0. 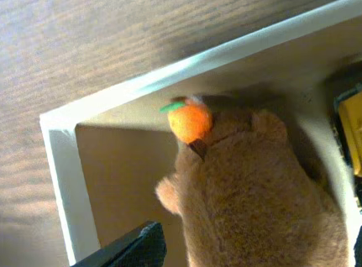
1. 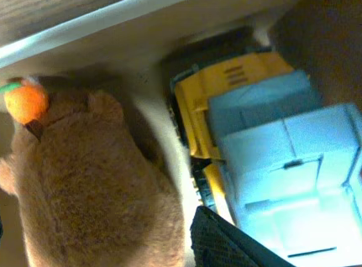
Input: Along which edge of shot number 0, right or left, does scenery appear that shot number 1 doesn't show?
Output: left
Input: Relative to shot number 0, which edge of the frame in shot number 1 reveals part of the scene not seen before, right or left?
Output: right
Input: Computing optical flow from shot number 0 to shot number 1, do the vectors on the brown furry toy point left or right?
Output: left
